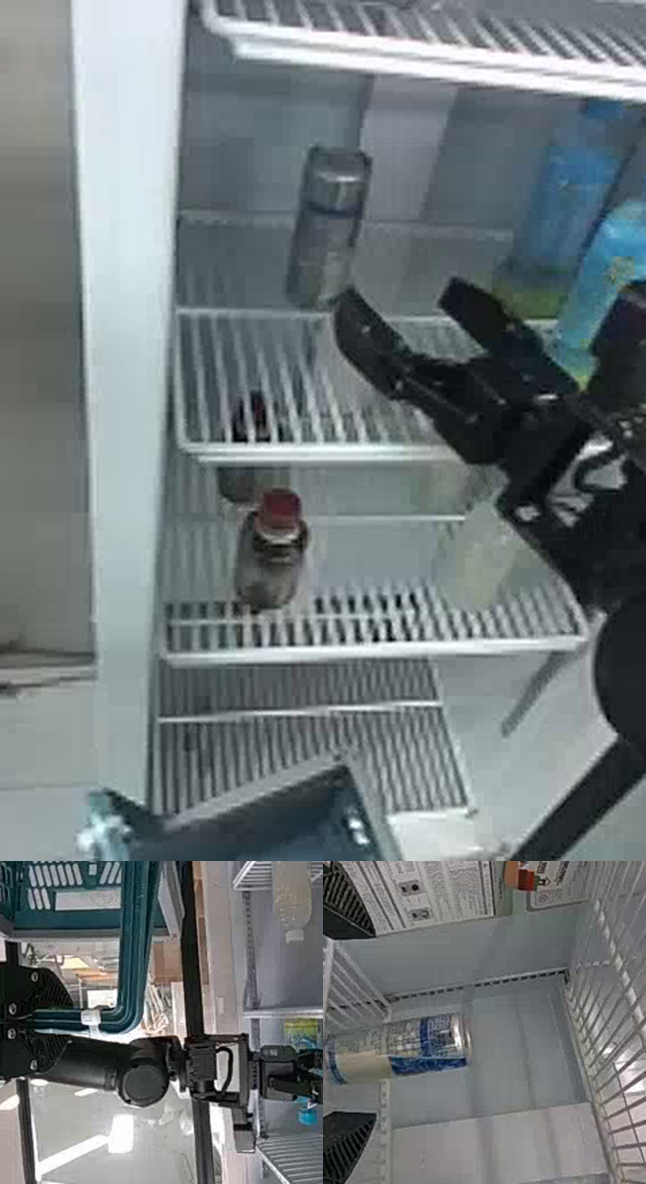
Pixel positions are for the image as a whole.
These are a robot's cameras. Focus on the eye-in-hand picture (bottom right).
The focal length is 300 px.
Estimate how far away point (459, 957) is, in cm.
39.4
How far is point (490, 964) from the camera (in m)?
0.413
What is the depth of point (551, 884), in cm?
30.1
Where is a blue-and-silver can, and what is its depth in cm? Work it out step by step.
Position in the image: (400, 1047)
Endpoints: (326, 1060), (468, 1037)
Apparent size = √((468 - 326)² + (1060 - 1037)²) = 144 px
Physical size ≈ 13.0 cm
Depth = focal length · physical size / apparent size = 300 · 13.0 / 144 = 27.1 cm
